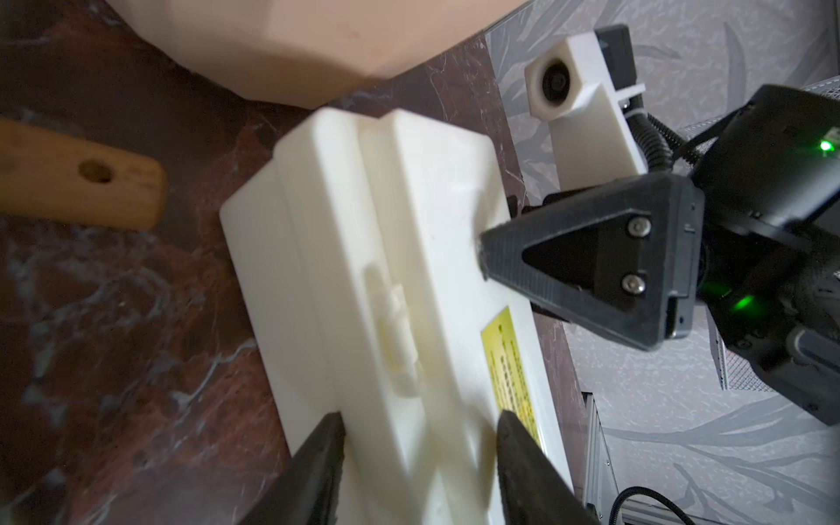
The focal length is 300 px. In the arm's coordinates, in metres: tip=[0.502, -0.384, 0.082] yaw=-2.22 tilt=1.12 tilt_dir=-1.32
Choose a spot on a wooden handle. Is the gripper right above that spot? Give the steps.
Wooden handle: pixel (68, 179)
Going straight down, the gripper lands at: (419, 427)
Offset right in the picture: about -0.087 m
Offset up in the picture: about 0.062 m
Picture right, in the arm's axes = (cos(yaw), sin(yaw)) = (cos(-2.22), sin(-2.22)) = (-0.605, -0.797)
Picture up, in the arm's axes = (-sin(yaw), cos(yaw)) = (0.797, -0.605)
Move = offset right * picture right + offset up * picture up = -0.087 * (-0.605, -0.797) + 0.062 * (0.797, -0.605) = (0.102, 0.032) m
Target = tip + move = (0.502, -0.384) + (0.102, 0.032) = (0.604, -0.352) m
Length of the move = sqrt(0.102^2 + 0.032^2) = 0.107 m
Lined up (within 0.02 m)? 0.107 >= 0.02, so no
